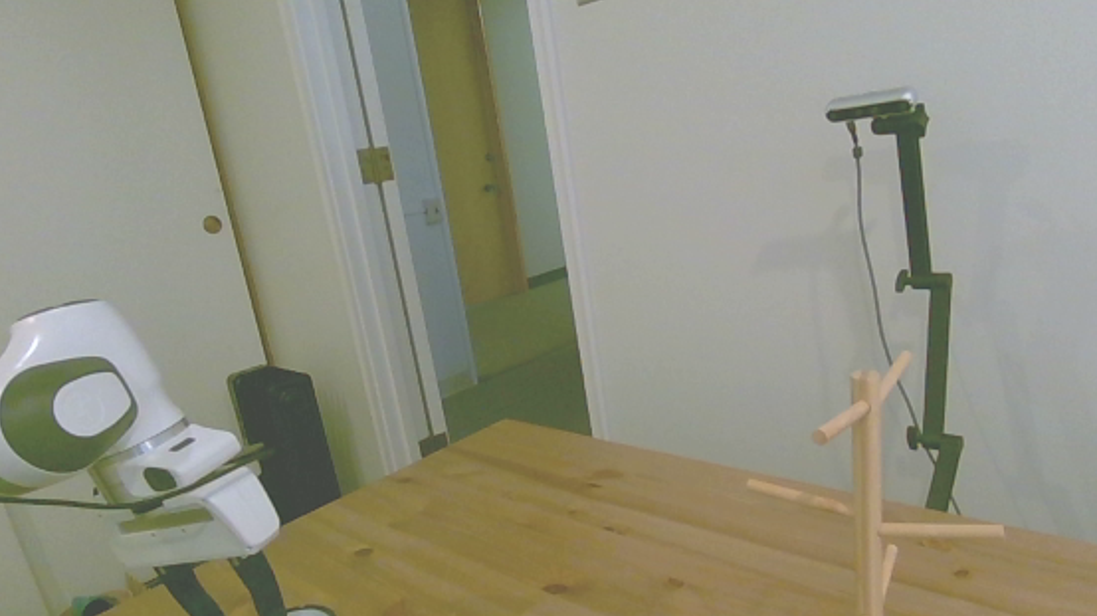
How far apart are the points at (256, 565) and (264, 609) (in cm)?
4.3
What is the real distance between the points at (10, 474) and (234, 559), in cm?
19.4
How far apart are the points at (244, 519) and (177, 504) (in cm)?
6.9
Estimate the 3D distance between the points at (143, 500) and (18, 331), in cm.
17.3
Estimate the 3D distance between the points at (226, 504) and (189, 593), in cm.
16.4
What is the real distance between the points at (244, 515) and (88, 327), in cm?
20.3
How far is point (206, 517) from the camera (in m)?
0.69
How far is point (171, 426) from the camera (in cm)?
69.6
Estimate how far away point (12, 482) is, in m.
0.58
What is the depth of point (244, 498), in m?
0.68
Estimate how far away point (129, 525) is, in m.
0.74
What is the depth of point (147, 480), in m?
0.67
